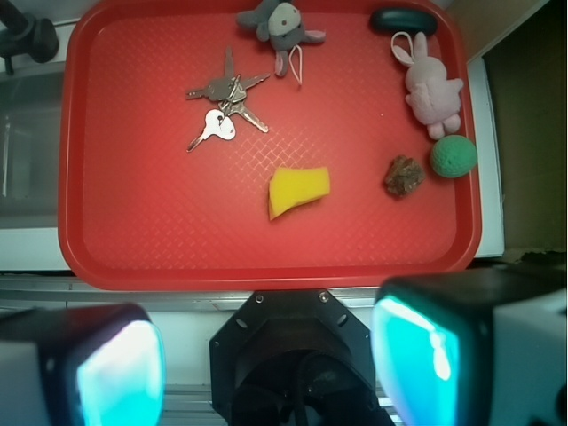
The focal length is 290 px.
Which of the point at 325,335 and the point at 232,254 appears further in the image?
the point at 232,254

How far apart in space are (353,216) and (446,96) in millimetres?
142

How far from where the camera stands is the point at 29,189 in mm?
284

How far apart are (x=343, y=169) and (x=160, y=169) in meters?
0.180

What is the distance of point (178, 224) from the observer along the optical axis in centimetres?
28.4

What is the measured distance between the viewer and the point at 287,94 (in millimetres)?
292

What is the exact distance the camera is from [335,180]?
0.289m

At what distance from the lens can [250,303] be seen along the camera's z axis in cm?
26.9

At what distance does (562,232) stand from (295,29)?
307 mm

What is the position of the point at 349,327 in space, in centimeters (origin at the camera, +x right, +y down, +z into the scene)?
(7.4, 10.2, 26.8)

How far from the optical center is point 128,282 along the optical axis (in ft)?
0.889

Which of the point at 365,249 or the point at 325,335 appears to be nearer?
the point at 325,335

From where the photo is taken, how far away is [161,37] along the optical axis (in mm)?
292

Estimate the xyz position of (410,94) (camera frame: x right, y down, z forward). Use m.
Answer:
(0.142, -0.123, 0.287)

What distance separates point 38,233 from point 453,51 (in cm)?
46.3

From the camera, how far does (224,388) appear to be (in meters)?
0.261

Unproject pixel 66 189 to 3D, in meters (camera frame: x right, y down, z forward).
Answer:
(-0.193, -0.026, 0.268)

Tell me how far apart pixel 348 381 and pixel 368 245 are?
135mm

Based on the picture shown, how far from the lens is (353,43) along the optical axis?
0.297 meters

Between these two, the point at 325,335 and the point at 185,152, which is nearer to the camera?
the point at 325,335

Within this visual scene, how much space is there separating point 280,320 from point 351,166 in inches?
6.44
